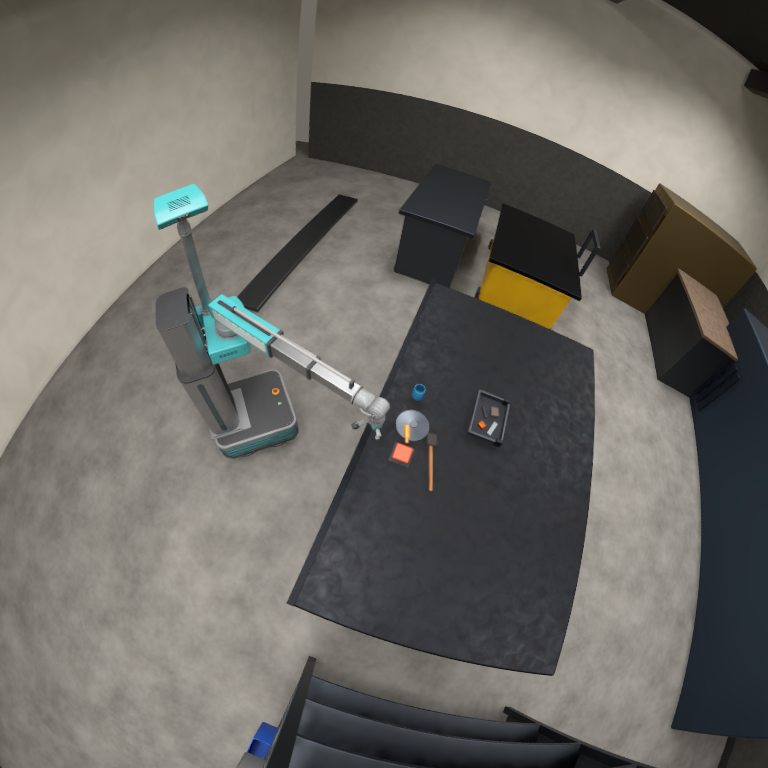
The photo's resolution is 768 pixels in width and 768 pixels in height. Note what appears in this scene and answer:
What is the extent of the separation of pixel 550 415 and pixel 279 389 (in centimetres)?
172.3

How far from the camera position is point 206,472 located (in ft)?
7.36

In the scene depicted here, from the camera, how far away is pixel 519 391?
187.6cm

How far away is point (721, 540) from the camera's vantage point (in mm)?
2040

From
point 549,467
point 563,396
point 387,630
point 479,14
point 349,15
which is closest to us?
point 387,630

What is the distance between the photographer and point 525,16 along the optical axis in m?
2.35

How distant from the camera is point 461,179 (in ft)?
11.48

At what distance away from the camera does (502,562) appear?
137.1cm

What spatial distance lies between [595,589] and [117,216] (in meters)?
5.26

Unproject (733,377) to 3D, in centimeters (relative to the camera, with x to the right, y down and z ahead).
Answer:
(378.1, -7.0, 255.8)

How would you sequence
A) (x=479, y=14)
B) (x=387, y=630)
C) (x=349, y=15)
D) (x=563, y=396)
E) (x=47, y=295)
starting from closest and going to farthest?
(x=387, y=630), (x=563, y=396), (x=47, y=295), (x=479, y=14), (x=349, y=15)

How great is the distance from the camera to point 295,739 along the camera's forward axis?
2.004 ft

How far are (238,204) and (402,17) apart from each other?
10.995 feet

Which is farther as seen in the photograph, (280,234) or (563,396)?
(280,234)

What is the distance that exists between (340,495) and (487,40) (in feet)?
16.57

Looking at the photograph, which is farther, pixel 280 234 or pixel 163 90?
pixel 280 234

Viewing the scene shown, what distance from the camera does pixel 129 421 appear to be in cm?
232.7

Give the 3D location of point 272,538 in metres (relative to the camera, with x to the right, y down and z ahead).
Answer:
(-0.718, 0.994, 2.083)

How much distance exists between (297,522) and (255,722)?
142.2 cm

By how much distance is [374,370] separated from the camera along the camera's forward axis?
113.57 inches

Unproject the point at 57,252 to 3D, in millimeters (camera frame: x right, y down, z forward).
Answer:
(-2799, -1127, 2011)

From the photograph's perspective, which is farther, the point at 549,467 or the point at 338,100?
the point at 338,100

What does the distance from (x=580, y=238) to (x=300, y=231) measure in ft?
13.15
